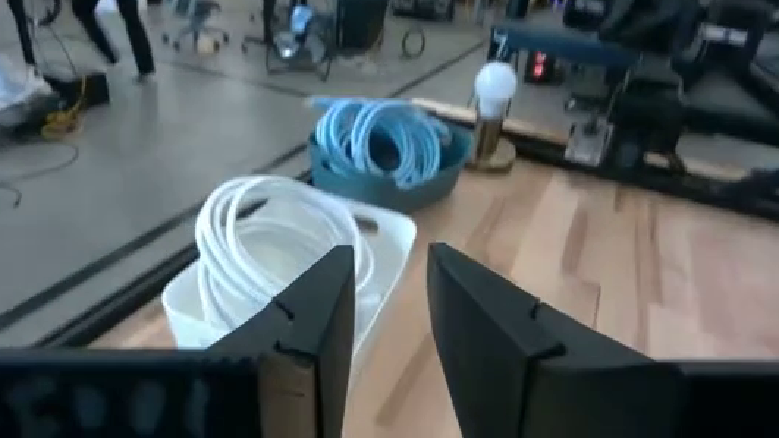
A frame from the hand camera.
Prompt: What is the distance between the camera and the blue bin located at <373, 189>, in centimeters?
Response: About 52.6 centimeters

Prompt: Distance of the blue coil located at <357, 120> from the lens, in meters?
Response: About 0.546 meters

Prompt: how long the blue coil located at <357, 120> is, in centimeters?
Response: About 15.2 centimeters

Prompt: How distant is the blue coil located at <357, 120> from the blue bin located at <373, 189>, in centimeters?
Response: About 8.3 centimeters

